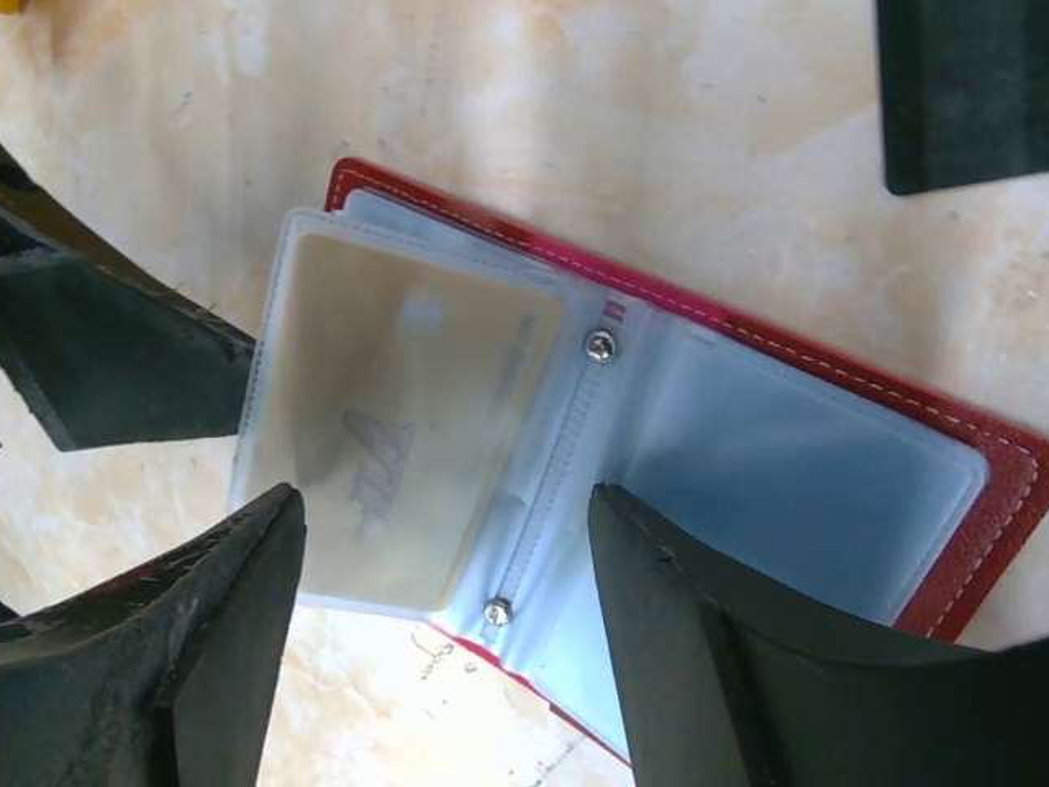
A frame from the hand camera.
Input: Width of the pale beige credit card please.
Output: Just about 0.056 meters.
